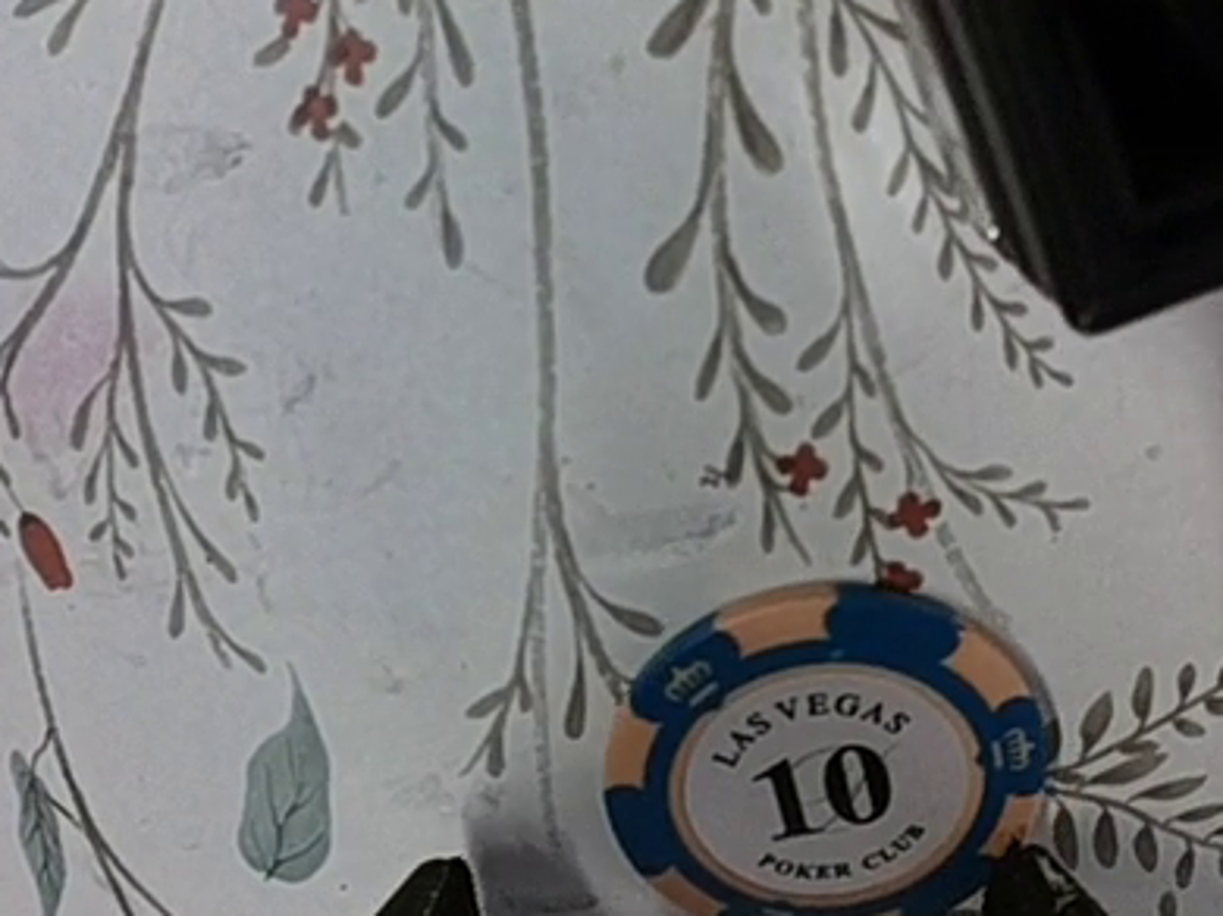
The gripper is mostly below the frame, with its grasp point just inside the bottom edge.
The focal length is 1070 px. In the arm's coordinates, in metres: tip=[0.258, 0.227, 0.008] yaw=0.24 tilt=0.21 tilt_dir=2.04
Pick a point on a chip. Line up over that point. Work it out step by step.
Chip: pixel (832, 751)
Where the gripper would land: (732, 890)
Gap right in the image ≈ 0.009 m
Gap up in the image ≈ 0.017 m
Image right, in the arm's axes = (cos(yaw), sin(yaw)) = (cos(0.24), sin(0.24)) = (0.971, 0.238)
Image up, in the arm's axes = (-sin(yaw), cos(yaw)) = (-0.238, 0.971)
Move = gap right × image right + gap up × image up = 0.009 × (0.971, 0.238) + 0.017 × (-0.238, 0.971) = (0.005, 0.019) m
Target = tip + move = (0.258, 0.227) + (0.005, 0.019) = (0.263, 0.246) m
Length of the move = √(0.005² + 0.019²) = 0.01965 m
Lined up before moving (within 0.02 m)? 0.01965 < 0.02, so yes
